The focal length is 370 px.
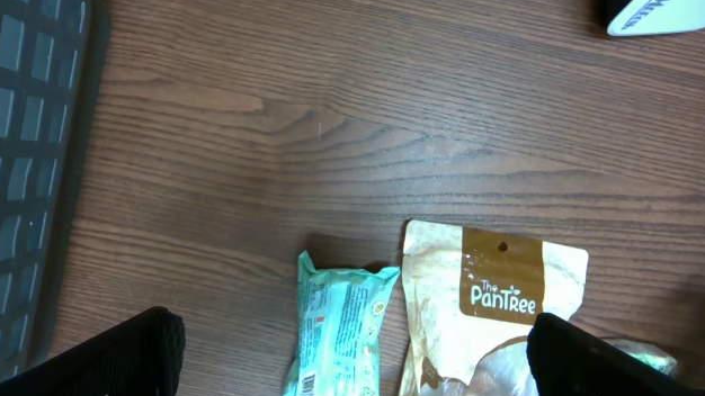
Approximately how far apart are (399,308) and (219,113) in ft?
0.70

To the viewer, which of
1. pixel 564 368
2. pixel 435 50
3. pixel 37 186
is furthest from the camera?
pixel 435 50

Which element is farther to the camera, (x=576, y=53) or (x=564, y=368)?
(x=576, y=53)

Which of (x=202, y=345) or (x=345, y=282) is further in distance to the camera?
(x=202, y=345)

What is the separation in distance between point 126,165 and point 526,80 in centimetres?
32.5

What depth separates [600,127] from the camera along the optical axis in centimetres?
29.4

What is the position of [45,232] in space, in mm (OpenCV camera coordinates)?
(-208, 23, 245)

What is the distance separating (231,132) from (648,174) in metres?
0.34

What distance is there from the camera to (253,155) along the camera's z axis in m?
0.29

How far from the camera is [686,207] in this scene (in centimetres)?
29.9

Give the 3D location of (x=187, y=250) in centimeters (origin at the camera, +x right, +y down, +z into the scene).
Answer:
(-13.3, 4.2, 29.3)

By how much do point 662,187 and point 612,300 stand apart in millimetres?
103

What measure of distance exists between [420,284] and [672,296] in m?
0.22

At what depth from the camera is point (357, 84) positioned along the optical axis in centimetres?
28.8

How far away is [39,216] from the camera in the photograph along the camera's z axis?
23.6 cm

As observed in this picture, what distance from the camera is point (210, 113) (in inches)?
11.30

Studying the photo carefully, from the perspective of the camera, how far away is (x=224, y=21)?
28.3 centimetres

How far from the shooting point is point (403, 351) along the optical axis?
299mm

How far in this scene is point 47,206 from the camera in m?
0.24

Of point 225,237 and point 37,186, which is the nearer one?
point 37,186

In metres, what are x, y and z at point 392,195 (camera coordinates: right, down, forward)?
(0.032, -0.002, 0.294)

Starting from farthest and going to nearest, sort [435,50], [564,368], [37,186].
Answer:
[435,50] → [37,186] → [564,368]

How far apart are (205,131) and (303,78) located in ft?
0.29
